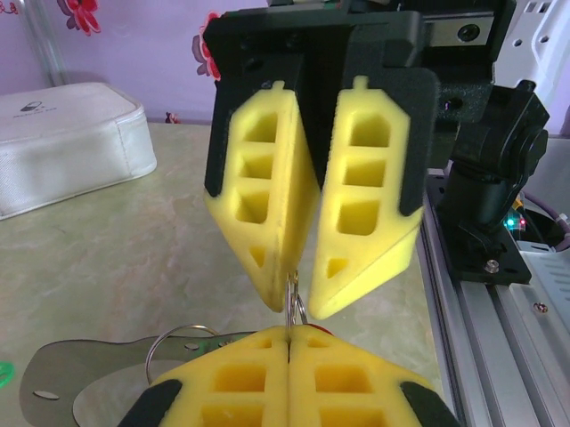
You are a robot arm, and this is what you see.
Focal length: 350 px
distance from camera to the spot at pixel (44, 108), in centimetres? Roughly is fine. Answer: The camera is separated from the spot at pixel (44, 108) by 48cm.
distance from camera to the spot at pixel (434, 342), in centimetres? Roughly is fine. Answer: The camera is separated from the spot at pixel (434, 342) by 28cm.
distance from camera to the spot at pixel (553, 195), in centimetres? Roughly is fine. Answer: The camera is separated from the spot at pixel (553, 195) by 48cm.
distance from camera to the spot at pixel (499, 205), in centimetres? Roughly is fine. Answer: The camera is separated from the spot at pixel (499, 205) by 35cm.
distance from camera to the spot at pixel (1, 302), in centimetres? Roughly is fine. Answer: The camera is separated from the spot at pixel (1, 302) by 31cm.
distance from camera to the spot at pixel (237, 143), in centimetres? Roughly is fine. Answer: The camera is separated from the spot at pixel (237, 143) by 11cm.
